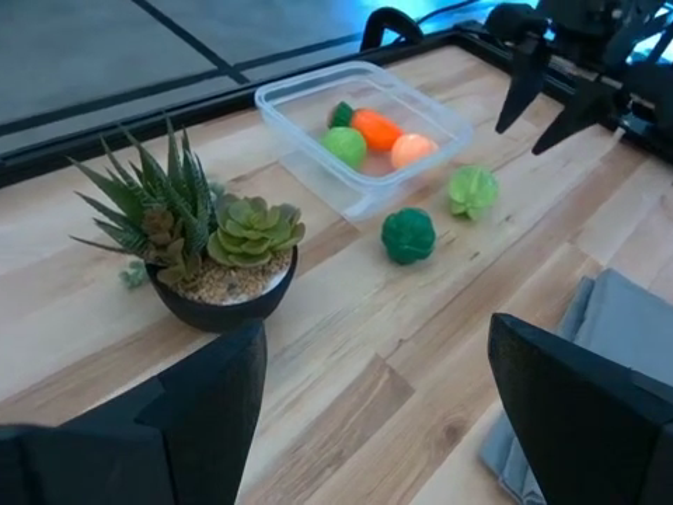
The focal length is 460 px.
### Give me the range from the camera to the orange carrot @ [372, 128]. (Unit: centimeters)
49.5 cm, roughly.

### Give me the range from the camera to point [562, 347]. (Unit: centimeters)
8.4 cm, roughly.

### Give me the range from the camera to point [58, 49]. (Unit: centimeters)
217.5 cm, roughly.

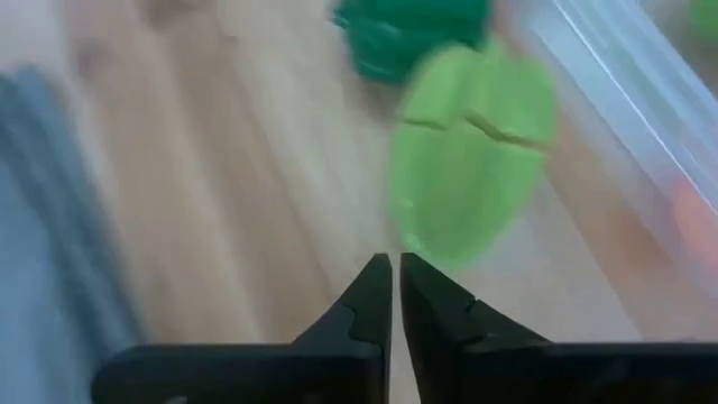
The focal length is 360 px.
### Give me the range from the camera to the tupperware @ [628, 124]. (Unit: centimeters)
14.5 cm, roughly.

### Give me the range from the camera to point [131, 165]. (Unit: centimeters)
17.4 cm, roughly.

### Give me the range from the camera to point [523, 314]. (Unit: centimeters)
13.8 cm, roughly.

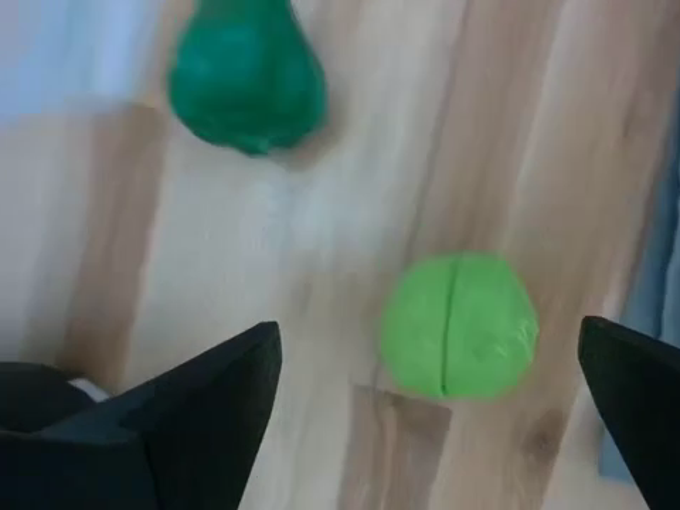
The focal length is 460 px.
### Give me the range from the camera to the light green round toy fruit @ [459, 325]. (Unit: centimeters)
13.3 cm, roughly.

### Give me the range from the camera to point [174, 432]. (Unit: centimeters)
6.8 cm, roughly.

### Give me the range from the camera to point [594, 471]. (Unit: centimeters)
16.7 cm, roughly.

